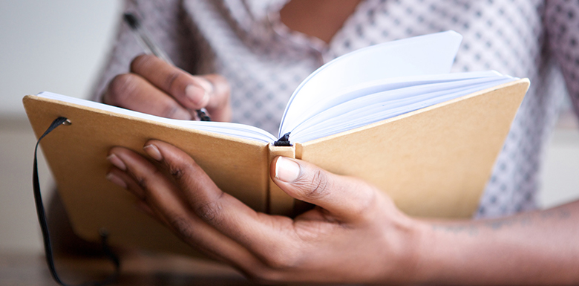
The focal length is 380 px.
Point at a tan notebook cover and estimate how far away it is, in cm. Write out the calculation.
Location: (372, 153)
Edges: (53, 171), (502, 145)
Size in pixels = √((502 − 53)² + (171 − 145)²) = 450 px
Physical size ≈ 26.0 cm
Distance from the camera = focal length × physical size ÷ size in pixels = 380 × 26.0 ÷ 450 = 22.0 cm
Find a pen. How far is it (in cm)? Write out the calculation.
Location: (154, 50)
Edges: (125, 13), (208, 120)
Size in pixels = √((208 − 125)² + (120 − 13)²) = 135 px
Physical size ≈ 10.1 cm
Distance from the camera = focal length × physical size ÷ size in pixels = 380 × 10.1 ÷ 135 = 28.4 cm
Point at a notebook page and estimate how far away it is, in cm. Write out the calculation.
Location: (194, 125)
Edges: (40, 96), (276, 138)
Size in pixels = √((276 − 40)² + (138 − 96)²) = 240 px
Physical size ≈ 11.3 cm
Distance from the camera = focal length × physical size ÷ size in pixels = 380 × 11.3 ÷ 240 = 17.9 cm
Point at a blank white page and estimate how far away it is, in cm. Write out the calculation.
Location: (372, 69)
Edges: (286, 106), (461, 36)
Size in pixels = √((461 − 286)² + (106 − 36)²) = 188 px
Physical size ≈ 10.1 cm
Distance from the camera = focal length × physical size ÷ size in pixels = 380 × 10.1 ÷ 188 = 20.4 cm
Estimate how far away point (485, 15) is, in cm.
33.7
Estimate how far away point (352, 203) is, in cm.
20.2
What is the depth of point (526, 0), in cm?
34.4
